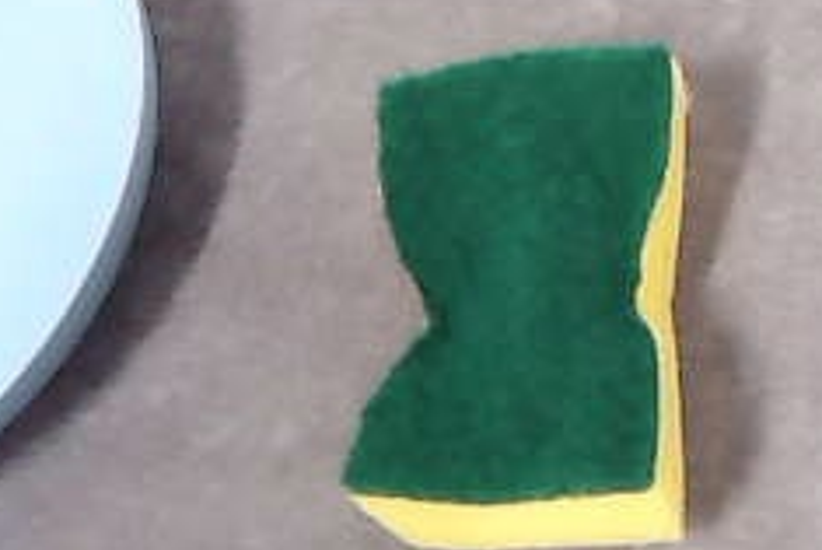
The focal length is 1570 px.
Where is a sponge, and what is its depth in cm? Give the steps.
Location: (522, 425)
Opposite edges: (513, 548), (517, 54)
Size in pixels = √((517 - 513)² + (548 - 54)²) = 494 px
Real size ≈ 10.3 cm
Depth = focal length × real size / size in pixels = 1570 × 10.3 / 494 = 32.7 cm
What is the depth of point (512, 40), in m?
0.377
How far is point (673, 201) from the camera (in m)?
0.335
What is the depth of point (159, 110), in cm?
40.9
